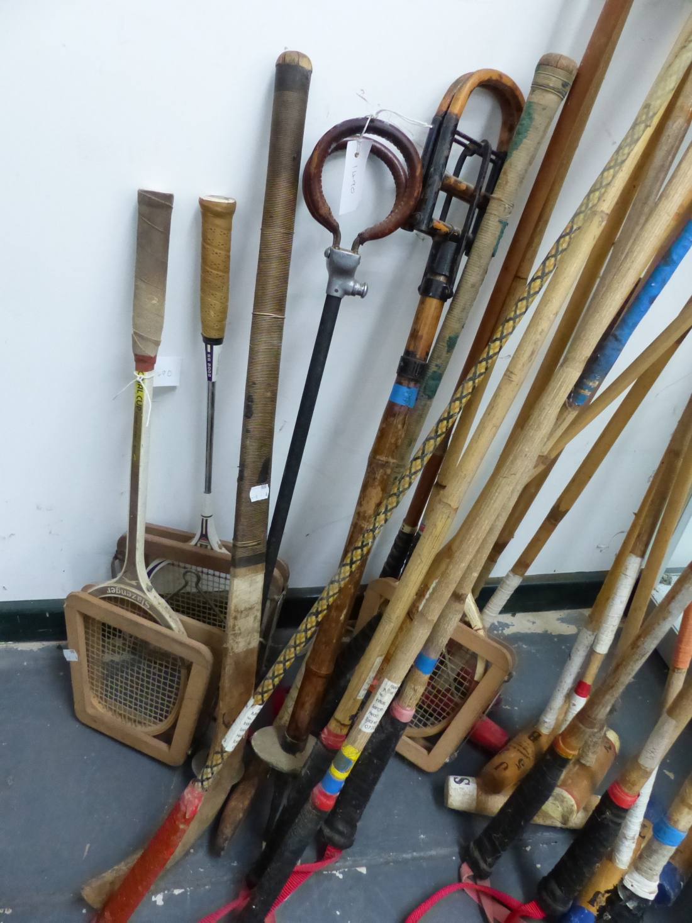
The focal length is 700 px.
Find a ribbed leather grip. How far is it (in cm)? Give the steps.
Position in the image: (269, 302)
Edge pixels: (243, 565), (295, 51)
Size in the image = √((295 - 243)² + (565 - 51)²) = 517 px
Actual size ≈ 58.8 cm
Depth = focal length · actual size / size in the image = 700 · 58.8 / 517 = 79.6 cm
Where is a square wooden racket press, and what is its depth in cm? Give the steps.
Position in the image: (446, 687)
Edge pixels: (397, 581), (458, 748)
Size in the image = √((458 - 397)² + (748 - 581)²) = 178 px
Actual size ≈ 25.1 cm
Depth = focal length · actual size / size in the image = 700 · 25.1 / 178 = 98.7 cm
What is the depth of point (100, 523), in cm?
100.9
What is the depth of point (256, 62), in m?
0.738
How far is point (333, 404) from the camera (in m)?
0.986
